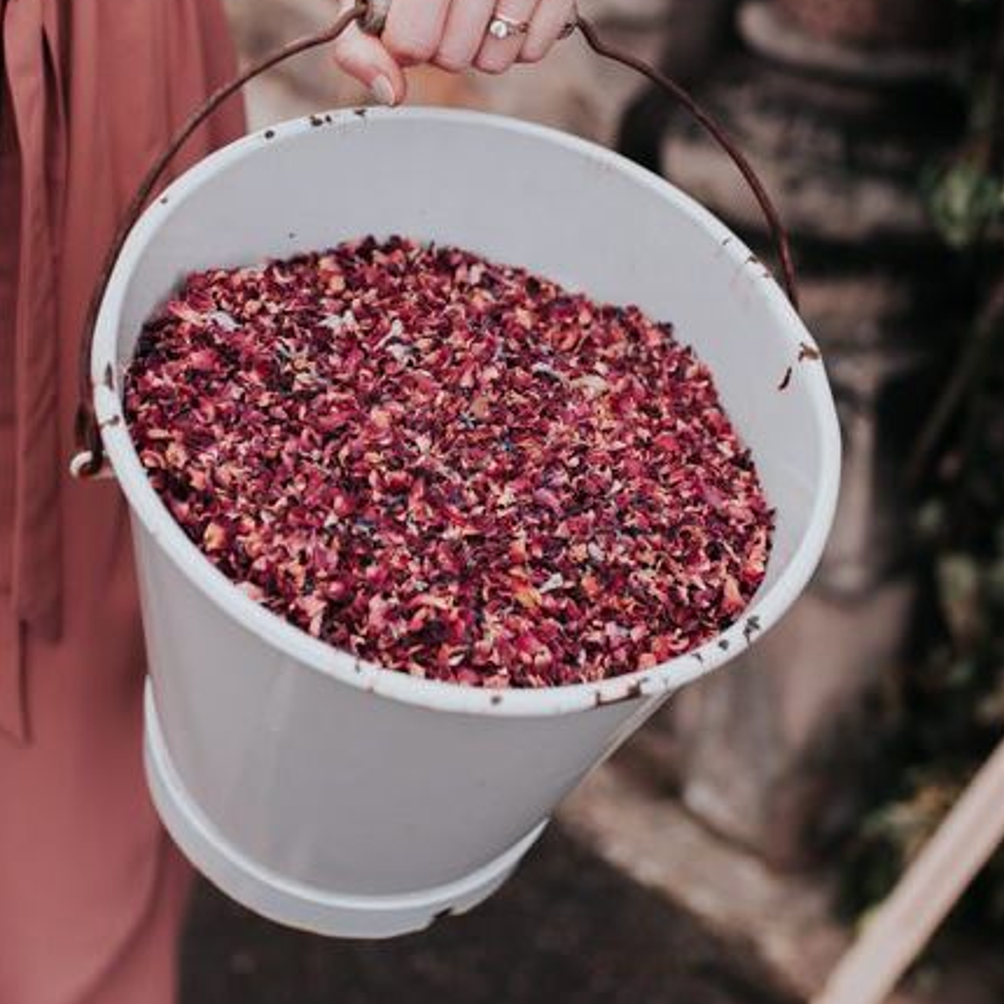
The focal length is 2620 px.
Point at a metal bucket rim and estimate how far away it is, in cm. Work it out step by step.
Position in the image: (405, 680)
Edges: (96, 330), (811, 568)
Apparent span = sqrt((811 - 96)^2 + (568 - 330)^2) = 754 px
Actual span: about 27.8 cm
Distance from the camera = focal length * actual span / apparent span = 2620 * 27.8 / 754 = 96.6 cm
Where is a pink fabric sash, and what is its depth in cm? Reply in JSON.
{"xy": [43, 185], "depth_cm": 113.3}
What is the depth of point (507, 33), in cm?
105.9
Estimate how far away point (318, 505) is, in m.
1.02
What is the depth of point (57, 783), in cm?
123.4
